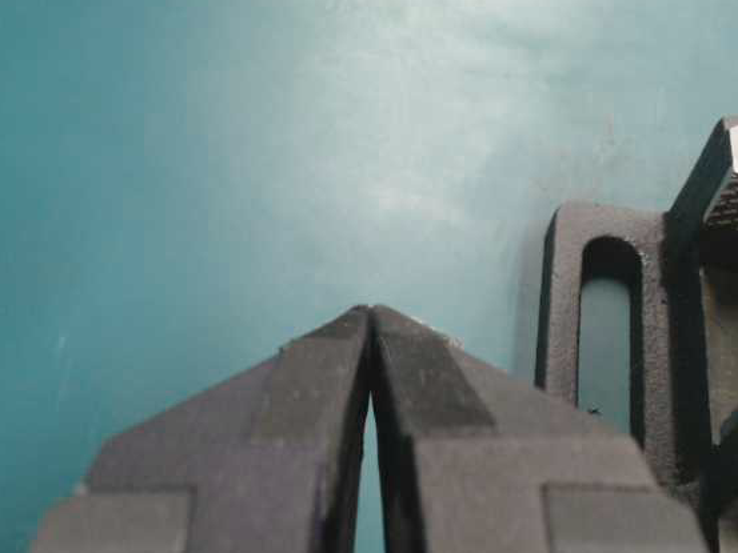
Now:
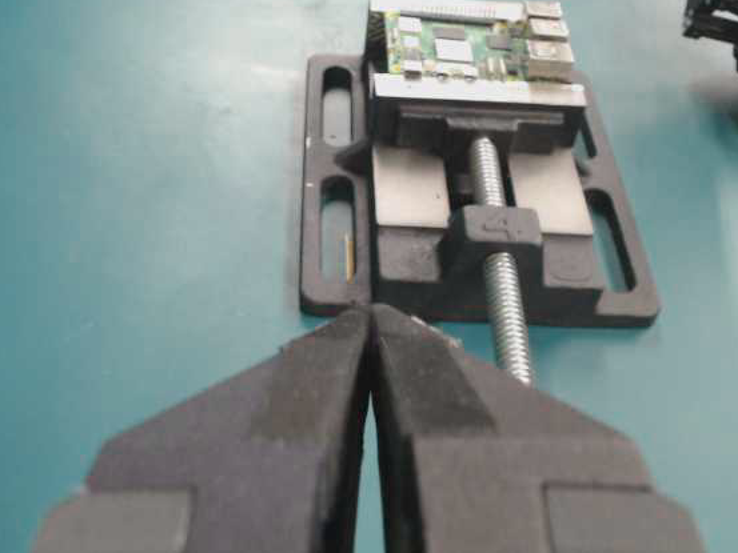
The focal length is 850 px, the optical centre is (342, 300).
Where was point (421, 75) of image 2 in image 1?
out of view
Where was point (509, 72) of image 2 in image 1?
out of view
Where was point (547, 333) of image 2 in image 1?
out of view
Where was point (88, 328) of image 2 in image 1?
out of view
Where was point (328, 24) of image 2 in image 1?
[589, 122]
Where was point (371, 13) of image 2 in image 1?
[729, 172]
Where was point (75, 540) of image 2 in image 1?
on the gripper
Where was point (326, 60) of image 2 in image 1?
[592, 221]
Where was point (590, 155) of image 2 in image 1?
out of view
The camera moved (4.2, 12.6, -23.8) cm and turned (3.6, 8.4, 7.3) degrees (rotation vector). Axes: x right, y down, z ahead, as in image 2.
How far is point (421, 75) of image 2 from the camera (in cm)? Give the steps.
In image 1: out of view, so can't triangulate
Depth by eye ≈ 41.0 cm
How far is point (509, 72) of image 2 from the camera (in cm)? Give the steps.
In image 1: out of view, so can't triangulate
Depth by eye ≈ 41.9 cm
